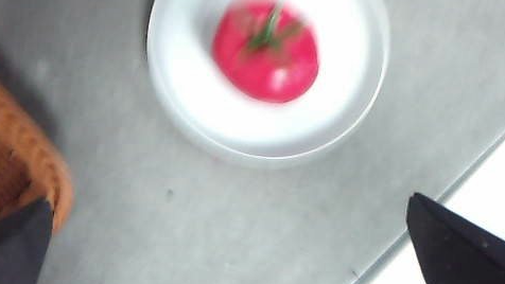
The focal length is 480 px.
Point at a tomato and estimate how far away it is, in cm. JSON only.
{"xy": [264, 51], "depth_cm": 34.0}
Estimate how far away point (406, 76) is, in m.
0.403
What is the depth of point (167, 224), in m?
0.378
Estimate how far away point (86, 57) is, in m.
0.376
